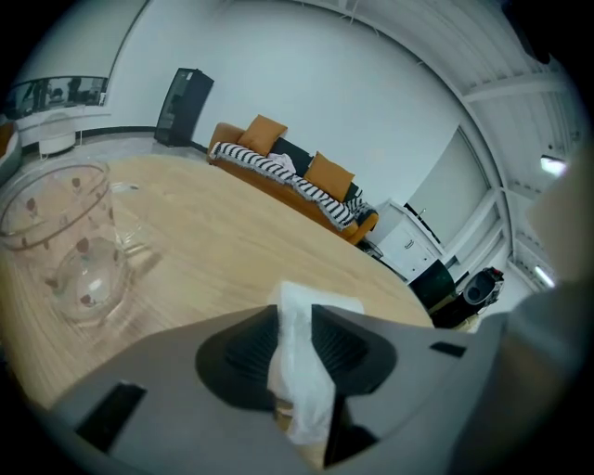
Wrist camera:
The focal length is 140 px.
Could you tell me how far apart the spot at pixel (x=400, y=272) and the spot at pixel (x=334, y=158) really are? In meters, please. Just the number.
1.704
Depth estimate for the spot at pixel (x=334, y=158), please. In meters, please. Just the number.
1.497
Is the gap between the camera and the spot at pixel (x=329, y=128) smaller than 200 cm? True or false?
True.
